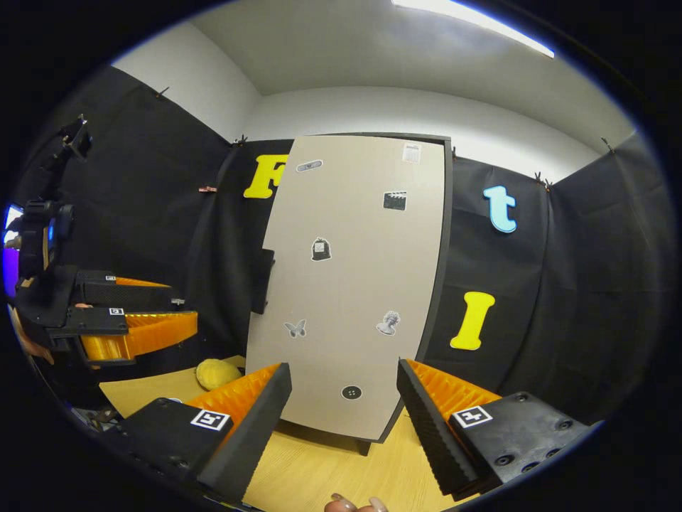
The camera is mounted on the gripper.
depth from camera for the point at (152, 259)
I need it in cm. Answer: Approximately 84.3cm.
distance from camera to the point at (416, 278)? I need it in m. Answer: The camera is 0.413m from the point at (416, 278).
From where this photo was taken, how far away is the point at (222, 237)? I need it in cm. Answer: Close to 118.4cm.
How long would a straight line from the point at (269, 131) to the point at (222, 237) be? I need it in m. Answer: roughly 1.035m
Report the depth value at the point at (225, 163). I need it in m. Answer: Maybe 1.229m.
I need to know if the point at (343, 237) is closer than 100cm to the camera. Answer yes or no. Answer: yes
